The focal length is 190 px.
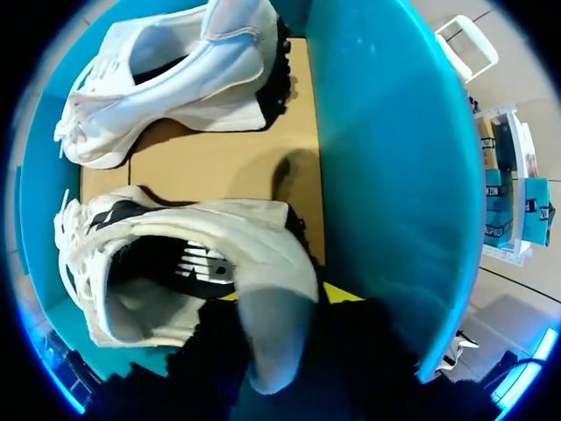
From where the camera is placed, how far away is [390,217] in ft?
0.207

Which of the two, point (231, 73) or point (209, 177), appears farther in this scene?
point (209, 177)

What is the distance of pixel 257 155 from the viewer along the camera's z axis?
0.152 m

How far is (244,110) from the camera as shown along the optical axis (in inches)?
4.79

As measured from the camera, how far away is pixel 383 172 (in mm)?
64

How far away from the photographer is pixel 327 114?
0.395 ft

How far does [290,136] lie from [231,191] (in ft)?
0.232

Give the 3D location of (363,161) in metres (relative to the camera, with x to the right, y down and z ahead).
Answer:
(0.033, -0.026, 0.080)

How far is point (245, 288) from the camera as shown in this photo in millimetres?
66

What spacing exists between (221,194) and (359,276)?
12.8 centimetres

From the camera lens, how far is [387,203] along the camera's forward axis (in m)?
0.064

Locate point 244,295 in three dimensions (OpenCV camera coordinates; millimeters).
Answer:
(-18, 30, 65)

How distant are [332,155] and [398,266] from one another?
0.089 m

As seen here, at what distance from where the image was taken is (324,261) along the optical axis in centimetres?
16.7

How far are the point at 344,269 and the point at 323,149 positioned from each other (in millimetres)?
94

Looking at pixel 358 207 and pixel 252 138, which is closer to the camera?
pixel 358 207

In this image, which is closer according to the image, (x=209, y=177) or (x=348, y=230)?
(x=348, y=230)

